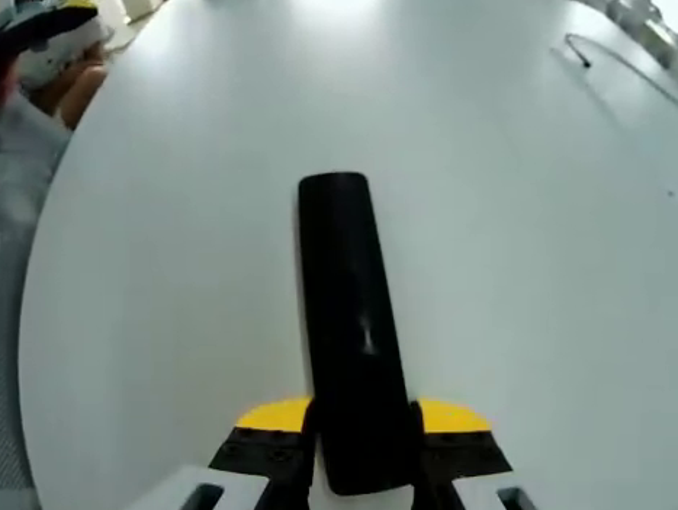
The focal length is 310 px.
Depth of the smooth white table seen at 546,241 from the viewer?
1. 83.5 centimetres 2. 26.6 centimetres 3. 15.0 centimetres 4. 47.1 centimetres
3
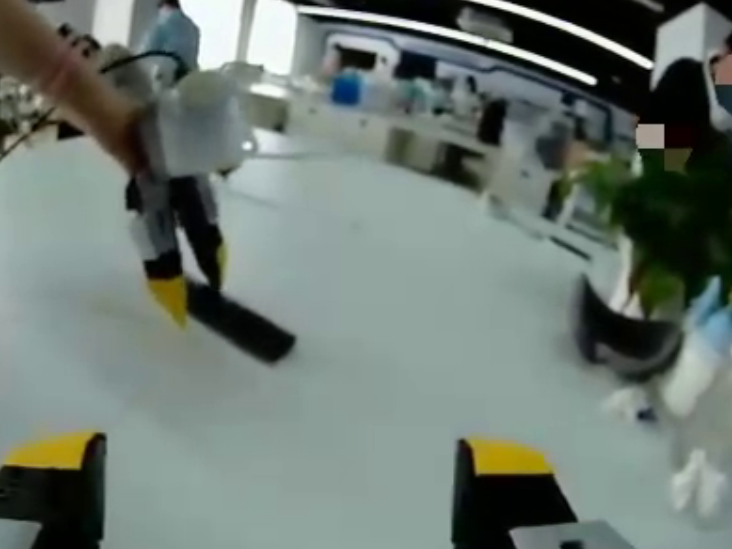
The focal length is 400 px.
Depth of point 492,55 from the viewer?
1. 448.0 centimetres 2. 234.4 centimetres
1
